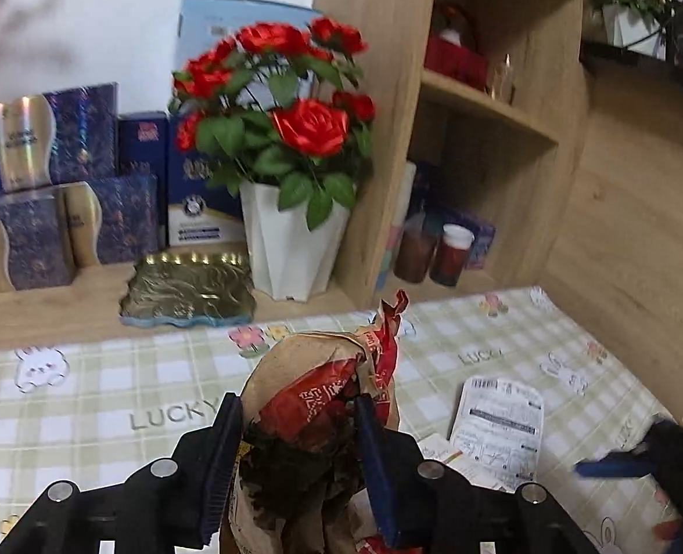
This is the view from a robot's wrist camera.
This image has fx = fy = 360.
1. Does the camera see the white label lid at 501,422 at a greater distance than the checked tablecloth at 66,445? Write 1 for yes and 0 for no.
1
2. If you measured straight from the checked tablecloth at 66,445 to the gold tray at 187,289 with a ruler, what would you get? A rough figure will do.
34 cm
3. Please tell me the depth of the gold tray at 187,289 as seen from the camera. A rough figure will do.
53 cm
